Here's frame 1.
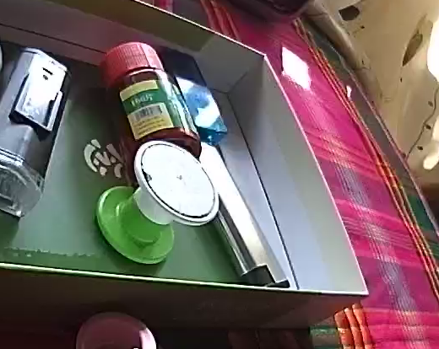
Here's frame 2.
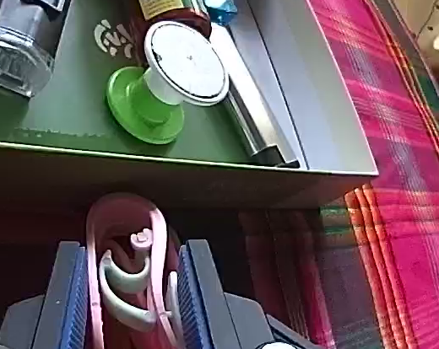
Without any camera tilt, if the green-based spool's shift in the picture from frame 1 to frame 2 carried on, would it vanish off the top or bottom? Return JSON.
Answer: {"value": "top"}
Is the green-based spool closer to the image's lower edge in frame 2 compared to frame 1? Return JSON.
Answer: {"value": "no"}
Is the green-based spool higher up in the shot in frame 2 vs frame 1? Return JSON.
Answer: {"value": "yes"}
